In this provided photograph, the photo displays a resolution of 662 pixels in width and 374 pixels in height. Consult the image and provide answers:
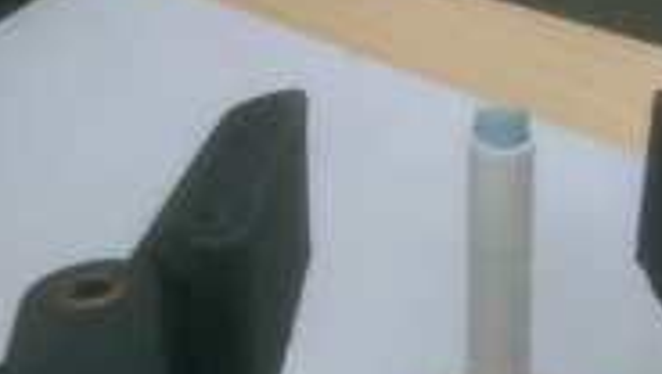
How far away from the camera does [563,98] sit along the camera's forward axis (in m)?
0.364

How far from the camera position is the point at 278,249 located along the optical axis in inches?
3.44

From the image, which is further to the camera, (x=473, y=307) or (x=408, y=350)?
(x=408, y=350)

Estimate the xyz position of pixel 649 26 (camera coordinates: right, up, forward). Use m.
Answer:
(0.611, 0.304, 1.425)

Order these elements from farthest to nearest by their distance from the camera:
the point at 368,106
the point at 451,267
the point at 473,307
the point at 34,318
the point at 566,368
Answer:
1. the point at 368,106
2. the point at 451,267
3. the point at 566,368
4. the point at 473,307
5. the point at 34,318

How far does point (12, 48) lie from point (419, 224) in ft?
0.832

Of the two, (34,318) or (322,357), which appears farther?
(322,357)

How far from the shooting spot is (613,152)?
31.1 centimetres

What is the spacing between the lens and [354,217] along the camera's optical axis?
0.310 metres

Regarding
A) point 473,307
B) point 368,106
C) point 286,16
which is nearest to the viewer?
point 473,307

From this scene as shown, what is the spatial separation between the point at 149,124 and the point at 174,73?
3.6cm

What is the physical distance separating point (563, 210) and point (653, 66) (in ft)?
0.412

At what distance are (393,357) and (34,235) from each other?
6.23 inches

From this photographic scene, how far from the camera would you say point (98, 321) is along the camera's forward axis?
6.7 centimetres

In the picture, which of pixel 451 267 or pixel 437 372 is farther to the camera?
pixel 451 267

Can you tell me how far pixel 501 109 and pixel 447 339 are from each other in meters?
0.135

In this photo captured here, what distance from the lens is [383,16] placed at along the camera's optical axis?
17.08 inches

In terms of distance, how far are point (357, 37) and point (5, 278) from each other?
0.209 m

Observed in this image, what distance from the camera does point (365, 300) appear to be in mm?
282

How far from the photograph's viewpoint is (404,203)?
31.1 cm

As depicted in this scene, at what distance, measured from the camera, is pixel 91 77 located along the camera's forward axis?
40.0 cm

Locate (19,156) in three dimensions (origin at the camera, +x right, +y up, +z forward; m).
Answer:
(-0.138, 0.015, 0.365)

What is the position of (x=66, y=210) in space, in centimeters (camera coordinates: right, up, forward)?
(-10.8, -0.9, 33.7)
